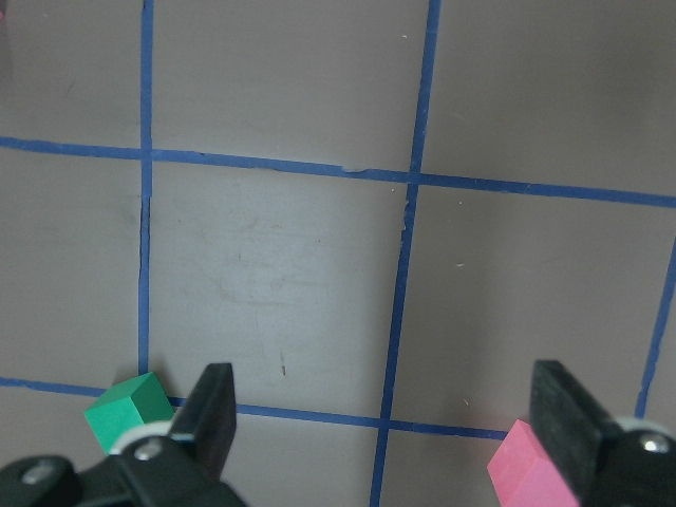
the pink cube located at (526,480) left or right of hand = right
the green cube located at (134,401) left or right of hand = left
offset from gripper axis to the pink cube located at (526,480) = 5 inches to the right; 8 inches down
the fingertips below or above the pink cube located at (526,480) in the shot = above
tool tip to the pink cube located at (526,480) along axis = 8 inches
